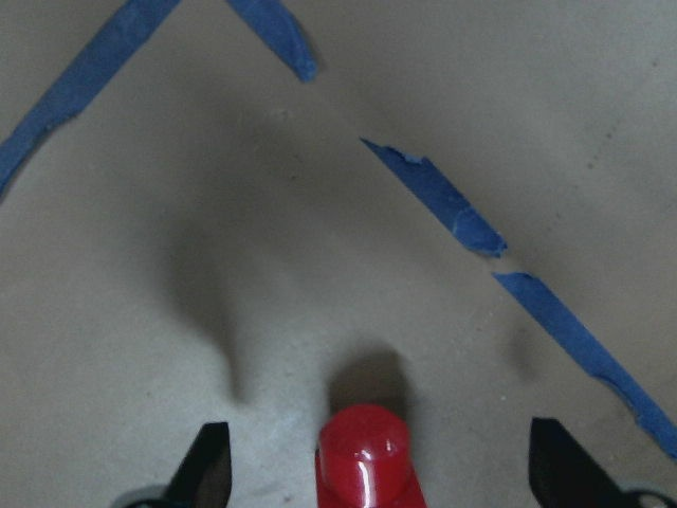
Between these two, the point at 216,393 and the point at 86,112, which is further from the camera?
the point at 216,393

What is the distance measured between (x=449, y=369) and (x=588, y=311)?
5.0cm

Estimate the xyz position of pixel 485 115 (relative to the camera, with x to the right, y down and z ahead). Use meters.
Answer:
(0.042, -0.040, 0.145)

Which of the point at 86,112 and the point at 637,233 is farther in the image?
the point at 637,233

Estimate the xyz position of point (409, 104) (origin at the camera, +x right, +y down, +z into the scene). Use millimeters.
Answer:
(19, -43, 142)

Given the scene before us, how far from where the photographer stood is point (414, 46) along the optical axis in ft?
0.456

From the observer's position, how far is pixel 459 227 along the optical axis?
15.2 centimetres

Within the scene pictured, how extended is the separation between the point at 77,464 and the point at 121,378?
3.4 cm

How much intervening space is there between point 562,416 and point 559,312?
3.9cm

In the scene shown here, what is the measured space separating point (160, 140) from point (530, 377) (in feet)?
0.458

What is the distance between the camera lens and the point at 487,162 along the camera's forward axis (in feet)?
0.486

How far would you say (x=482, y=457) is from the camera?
0.171m

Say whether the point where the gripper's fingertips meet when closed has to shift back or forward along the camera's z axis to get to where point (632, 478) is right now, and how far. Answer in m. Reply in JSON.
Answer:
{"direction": "forward", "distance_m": 0.019}

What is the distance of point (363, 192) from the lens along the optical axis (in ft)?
0.482

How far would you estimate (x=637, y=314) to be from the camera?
6.46 inches

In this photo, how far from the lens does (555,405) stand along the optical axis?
0.554 ft

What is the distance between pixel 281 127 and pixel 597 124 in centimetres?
9.5

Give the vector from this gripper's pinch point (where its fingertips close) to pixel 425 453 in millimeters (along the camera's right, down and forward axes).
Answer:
(17, 10, 9)

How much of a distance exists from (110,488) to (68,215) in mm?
91

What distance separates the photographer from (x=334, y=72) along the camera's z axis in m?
0.139

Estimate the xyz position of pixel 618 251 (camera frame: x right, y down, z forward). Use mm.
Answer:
(89, 0, 158)

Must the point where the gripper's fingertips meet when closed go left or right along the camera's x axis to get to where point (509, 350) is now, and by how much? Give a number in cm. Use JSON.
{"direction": "right", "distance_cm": 4.4}

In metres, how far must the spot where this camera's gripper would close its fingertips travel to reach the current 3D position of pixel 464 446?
0.033

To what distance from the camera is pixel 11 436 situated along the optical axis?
0.505 feet
